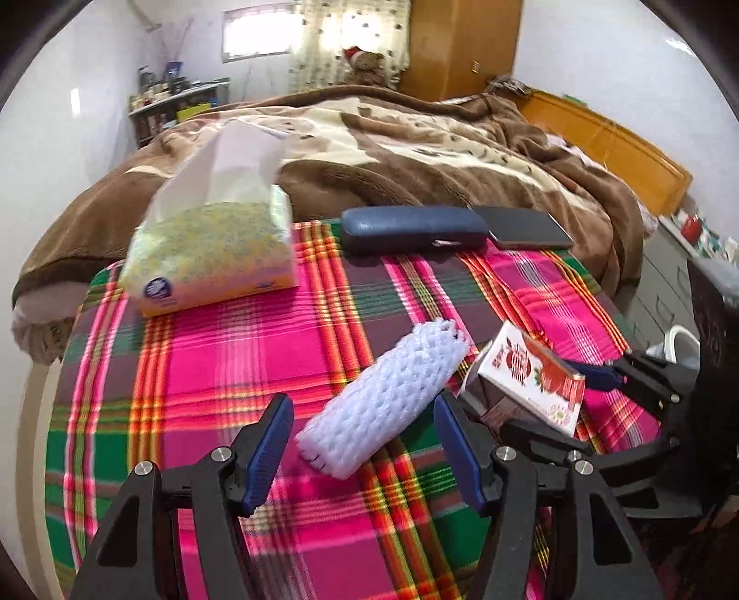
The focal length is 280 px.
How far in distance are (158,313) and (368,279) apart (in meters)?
0.172

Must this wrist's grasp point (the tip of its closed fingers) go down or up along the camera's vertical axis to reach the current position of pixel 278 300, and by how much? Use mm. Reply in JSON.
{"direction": "up", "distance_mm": 52}

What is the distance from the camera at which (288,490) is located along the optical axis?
124 mm

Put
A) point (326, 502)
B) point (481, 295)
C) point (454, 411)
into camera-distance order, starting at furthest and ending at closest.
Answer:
1. point (481, 295)
2. point (326, 502)
3. point (454, 411)

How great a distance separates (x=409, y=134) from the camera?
0.714 meters

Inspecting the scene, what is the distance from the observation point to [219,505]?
0.054 meters

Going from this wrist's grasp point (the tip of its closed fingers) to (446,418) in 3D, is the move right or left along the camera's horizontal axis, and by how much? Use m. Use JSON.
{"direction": "right", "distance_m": 0.030}

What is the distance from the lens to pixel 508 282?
0.237m

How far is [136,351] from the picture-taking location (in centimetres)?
16.1

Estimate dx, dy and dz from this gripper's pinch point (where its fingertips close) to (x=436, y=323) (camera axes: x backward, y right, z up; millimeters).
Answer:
(-31, 40, 35)

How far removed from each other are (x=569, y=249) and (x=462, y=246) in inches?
7.51

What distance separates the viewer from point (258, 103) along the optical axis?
0.983 m

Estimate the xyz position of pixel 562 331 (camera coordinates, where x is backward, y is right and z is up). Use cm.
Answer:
(-20.5, 17.0, -0.7)

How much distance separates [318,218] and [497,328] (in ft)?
0.902

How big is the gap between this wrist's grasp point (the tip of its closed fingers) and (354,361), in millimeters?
48

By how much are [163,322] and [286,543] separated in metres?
0.178

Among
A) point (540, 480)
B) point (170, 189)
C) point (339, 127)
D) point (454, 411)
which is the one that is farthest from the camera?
point (339, 127)

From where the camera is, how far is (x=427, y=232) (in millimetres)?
238

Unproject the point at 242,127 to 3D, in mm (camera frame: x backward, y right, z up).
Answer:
(-132, -77, 121)

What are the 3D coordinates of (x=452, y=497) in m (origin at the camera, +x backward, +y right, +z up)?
(-0.127, 0.046, -0.093)

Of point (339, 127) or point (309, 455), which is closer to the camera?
point (309, 455)

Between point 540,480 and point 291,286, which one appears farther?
point 291,286

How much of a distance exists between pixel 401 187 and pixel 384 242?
0.710ft

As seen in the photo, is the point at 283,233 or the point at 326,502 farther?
the point at 283,233

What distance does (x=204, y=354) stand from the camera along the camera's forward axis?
16.8 centimetres

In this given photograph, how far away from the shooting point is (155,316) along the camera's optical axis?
183 mm

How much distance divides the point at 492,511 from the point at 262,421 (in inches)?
3.23
